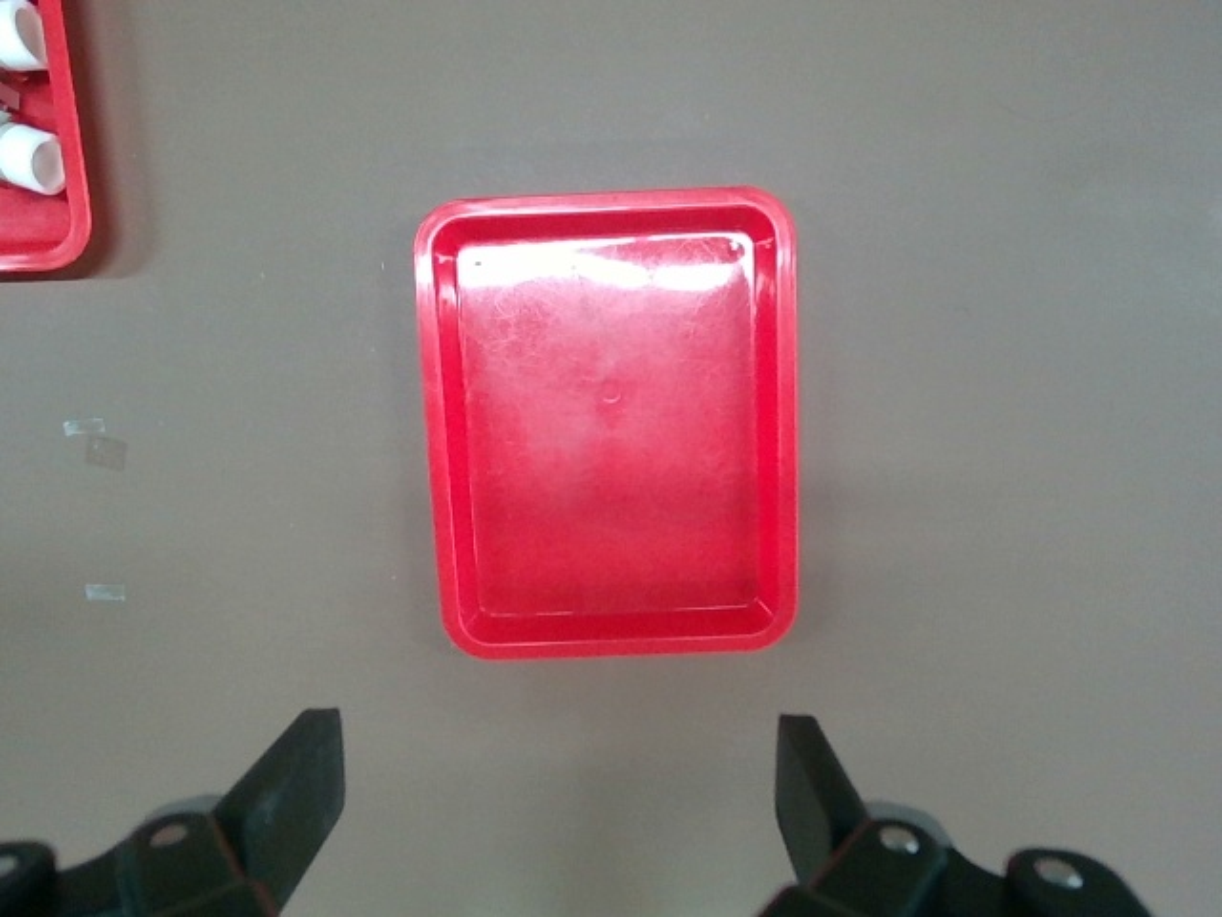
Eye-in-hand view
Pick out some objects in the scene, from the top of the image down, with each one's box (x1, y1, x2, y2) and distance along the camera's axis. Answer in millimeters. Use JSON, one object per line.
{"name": "red plastic tray", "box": [0, 0, 92, 273], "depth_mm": 534}
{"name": "red plastic tray", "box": [414, 187, 796, 659], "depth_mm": 552}

